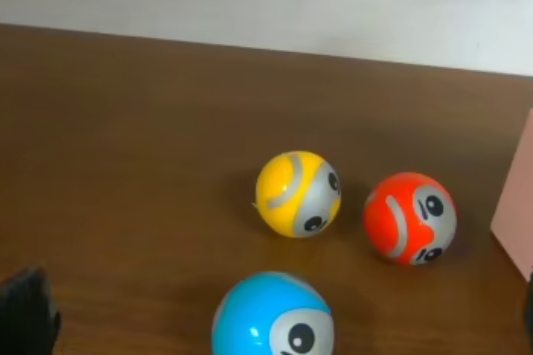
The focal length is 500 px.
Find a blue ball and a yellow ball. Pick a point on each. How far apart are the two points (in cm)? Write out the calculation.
Blue ball: pixel (271, 320), depth ≈ 22.0 cm
Yellow ball: pixel (299, 185), depth ≈ 31.9 cm
Offset in the image plane ≈ 4.9 cm
Depth offset = 31.9 - 22.0 = 9.9 cm
Total distance = √(offset in the image plane² + depth offset²) = √(4.9² + 9.9²) = 11.0 cm
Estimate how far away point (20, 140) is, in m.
0.435
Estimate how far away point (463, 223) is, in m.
0.369
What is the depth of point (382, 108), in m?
0.520
